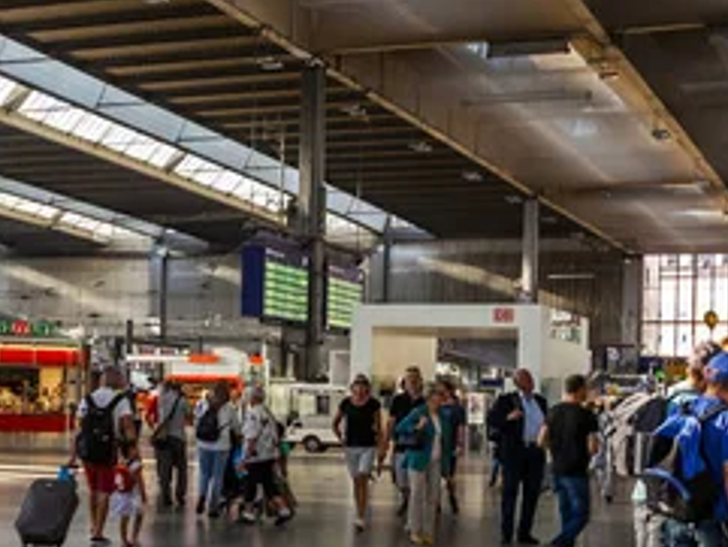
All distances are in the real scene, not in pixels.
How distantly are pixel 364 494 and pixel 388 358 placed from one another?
1743 cm

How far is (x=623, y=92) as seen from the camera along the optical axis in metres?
32.2

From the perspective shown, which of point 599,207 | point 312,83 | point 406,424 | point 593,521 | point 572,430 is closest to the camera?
point 572,430

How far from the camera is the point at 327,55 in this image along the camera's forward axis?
29276 mm

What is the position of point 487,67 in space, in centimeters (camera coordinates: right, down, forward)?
(269, -444, 3329)

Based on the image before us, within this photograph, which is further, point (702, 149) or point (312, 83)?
point (702, 149)

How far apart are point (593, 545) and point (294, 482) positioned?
11.4 meters

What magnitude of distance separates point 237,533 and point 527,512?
9.53 ft

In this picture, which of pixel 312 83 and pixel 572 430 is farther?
pixel 312 83

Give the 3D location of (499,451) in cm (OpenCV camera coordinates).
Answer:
(135, 178, 1496)

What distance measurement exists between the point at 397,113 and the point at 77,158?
14.0 metres

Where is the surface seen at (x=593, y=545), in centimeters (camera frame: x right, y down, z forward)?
(228, 270, 1484)

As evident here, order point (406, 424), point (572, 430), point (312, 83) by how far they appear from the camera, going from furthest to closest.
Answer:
point (312, 83), point (406, 424), point (572, 430)

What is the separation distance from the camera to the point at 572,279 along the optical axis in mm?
65651

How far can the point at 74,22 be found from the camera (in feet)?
92.2

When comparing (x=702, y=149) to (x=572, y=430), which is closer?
(x=572, y=430)

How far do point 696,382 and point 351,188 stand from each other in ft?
136

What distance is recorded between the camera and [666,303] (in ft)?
232

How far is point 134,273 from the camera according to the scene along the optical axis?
66277 millimetres

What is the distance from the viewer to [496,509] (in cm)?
1961

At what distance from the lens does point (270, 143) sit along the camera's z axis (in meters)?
39.2

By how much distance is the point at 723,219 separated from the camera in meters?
51.9

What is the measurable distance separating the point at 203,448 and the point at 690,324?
55.7 meters
